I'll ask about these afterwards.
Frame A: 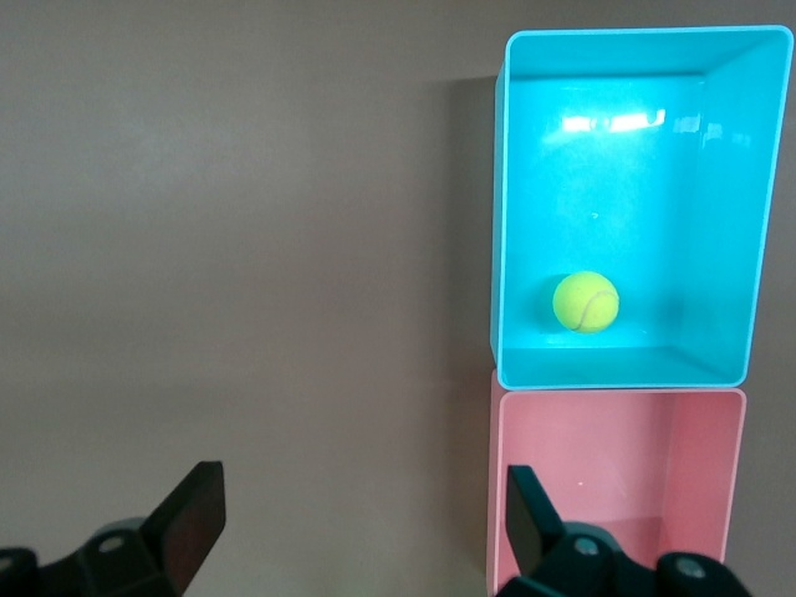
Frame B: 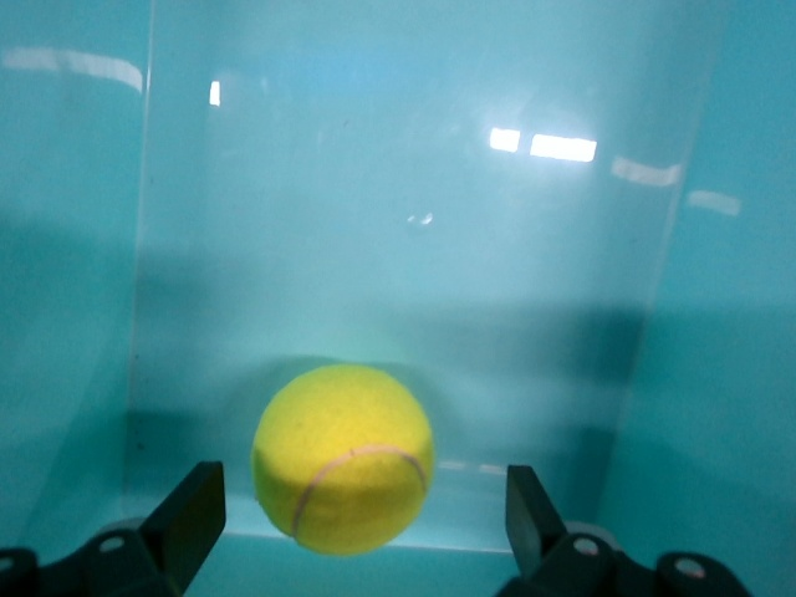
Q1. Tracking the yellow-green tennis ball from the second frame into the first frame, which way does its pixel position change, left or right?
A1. Right.

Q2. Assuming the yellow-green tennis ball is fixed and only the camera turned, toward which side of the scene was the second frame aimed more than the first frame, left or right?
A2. Right.

